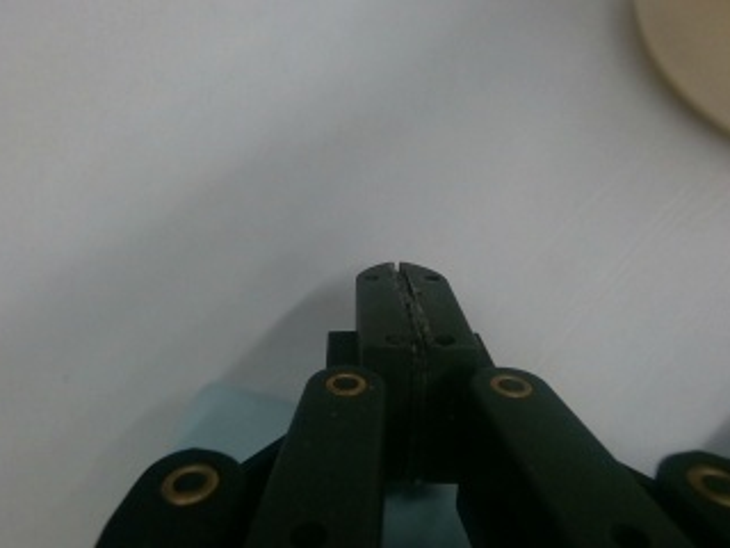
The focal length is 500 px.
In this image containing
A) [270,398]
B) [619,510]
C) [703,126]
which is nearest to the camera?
[619,510]

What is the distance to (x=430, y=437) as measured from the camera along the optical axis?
0.257 ft

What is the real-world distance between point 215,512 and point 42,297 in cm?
9.4

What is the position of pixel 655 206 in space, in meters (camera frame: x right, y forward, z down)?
(0.072, 0.124, -0.017)

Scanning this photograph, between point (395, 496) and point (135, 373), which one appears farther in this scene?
point (135, 373)

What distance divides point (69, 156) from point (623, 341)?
0.484 ft

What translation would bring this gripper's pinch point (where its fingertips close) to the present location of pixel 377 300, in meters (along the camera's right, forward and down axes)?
(-0.005, -0.026, -0.003)

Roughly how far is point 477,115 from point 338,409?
3.81 inches

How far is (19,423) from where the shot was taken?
109 millimetres

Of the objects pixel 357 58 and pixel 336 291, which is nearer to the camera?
pixel 336 291

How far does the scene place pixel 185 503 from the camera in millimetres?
53

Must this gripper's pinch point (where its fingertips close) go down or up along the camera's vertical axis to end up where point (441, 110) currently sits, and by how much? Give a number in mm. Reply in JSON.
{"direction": "up", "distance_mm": 52}

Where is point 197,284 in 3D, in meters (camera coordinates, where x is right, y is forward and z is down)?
(-0.041, 0.119, 0.002)

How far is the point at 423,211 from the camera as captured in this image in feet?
0.409

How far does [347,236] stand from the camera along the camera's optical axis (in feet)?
0.403

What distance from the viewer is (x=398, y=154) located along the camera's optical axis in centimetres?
13.0

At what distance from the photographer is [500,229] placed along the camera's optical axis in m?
0.123

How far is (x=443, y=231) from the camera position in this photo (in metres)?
0.123

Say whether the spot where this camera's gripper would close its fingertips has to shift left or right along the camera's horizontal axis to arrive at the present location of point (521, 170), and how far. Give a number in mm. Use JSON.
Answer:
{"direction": "right", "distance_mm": 33}

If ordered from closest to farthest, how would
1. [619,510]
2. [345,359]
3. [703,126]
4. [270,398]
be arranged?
1. [619,510]
2. [345,359]
3. [270,398]
4. [703,126]

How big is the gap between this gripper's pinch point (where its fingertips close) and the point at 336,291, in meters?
0.015

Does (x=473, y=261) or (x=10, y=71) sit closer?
(x=473, y=261)

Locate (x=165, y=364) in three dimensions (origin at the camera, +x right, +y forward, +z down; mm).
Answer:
(-46, 113, 21)

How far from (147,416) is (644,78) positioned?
154 mm

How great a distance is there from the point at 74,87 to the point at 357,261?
0.318 ft

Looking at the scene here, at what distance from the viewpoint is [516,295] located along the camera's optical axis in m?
0.117
